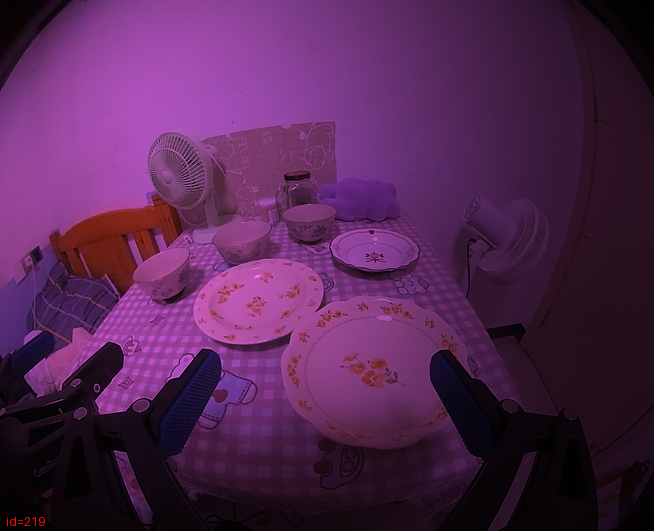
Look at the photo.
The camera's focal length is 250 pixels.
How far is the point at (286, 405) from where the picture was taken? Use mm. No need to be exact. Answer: ~258 mm
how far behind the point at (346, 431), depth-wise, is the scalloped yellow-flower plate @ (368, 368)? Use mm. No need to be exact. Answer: ~82 mm
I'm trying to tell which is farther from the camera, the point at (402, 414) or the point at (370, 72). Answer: the point at (370, 72)
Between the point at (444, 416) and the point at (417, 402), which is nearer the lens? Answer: the point at (444, 416)
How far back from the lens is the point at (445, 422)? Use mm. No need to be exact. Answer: ~190 mm
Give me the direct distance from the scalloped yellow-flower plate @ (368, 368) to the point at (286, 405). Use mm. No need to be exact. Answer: ~107 mm
